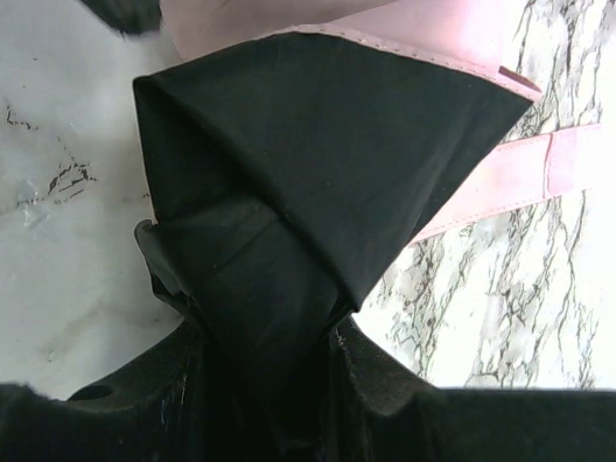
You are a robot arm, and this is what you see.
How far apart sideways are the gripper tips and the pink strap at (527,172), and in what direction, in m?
0.109 metres to the right.
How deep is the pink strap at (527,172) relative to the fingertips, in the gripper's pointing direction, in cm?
About 7.1 centimetres.
